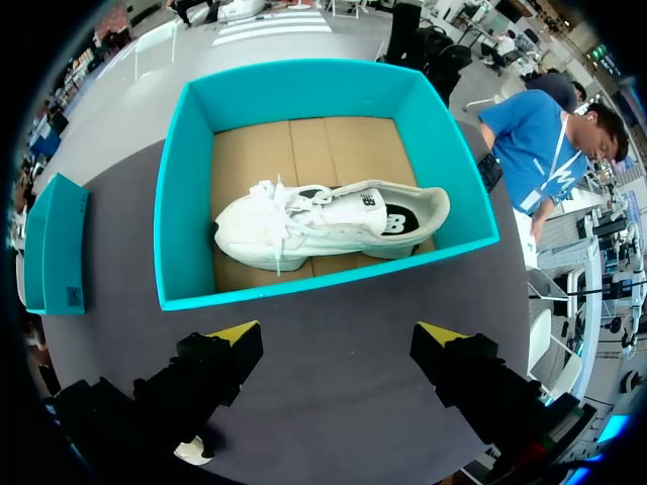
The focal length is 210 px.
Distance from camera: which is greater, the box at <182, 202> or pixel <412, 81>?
pixel <412, 81>

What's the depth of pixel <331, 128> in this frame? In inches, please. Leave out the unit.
13.4

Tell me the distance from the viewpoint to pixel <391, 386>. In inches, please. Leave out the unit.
11.5

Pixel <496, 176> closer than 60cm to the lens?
yes

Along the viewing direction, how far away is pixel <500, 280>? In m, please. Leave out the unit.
0.366

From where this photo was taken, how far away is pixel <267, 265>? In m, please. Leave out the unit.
0.247

